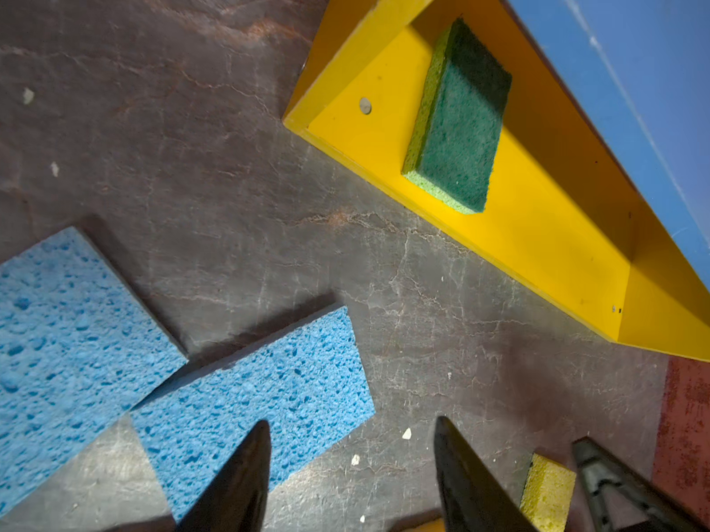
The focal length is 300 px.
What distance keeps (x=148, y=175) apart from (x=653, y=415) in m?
0.780

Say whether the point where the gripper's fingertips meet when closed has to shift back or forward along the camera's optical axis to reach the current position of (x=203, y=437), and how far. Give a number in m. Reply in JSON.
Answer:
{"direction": "forward", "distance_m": 0.058}

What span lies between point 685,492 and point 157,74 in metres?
0.901

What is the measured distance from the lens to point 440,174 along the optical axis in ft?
0.694

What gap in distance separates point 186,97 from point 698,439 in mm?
876

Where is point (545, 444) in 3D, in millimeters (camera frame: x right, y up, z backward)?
(219, -192, -347)

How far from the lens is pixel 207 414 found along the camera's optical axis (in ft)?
0.502

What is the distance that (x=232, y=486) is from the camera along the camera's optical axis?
68 millimetres

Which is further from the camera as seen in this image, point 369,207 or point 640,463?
point 640,463

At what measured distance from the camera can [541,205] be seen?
30.8 centimetres

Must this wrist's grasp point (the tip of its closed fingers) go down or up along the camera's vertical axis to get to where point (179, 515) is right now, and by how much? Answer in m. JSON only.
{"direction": "down", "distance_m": 0.065}

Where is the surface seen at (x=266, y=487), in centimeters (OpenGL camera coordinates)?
(-2.6, -6.1, -8.8)

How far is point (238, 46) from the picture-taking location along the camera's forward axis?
6.67 inches

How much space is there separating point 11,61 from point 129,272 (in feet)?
0.304

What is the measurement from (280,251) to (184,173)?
0.210ft

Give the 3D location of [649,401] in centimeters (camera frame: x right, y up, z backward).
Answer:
(50.1, -21.6, -51.3)

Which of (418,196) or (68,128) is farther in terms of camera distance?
(418,196)

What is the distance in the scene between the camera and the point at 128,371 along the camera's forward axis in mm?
137

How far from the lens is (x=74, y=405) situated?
5.02 inches

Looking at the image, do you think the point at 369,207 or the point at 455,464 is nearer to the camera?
the point at 455,464

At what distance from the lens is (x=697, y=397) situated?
1.813 ft

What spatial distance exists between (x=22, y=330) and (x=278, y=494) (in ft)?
0.512

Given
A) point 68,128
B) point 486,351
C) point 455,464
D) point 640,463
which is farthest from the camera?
point 640,463

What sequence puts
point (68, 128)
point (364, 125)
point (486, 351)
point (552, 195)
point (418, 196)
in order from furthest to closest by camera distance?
1. point (552, 195)
2. point (486, 351)
3. point (418, 196)
4. point (364, 125)
5. point (68, 128)

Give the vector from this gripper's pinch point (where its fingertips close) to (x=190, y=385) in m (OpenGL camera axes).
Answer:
(-0.080, -0.005, -0.054)

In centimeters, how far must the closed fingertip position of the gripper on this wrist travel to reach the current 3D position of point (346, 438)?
13.4

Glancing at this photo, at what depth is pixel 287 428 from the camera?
175 mm
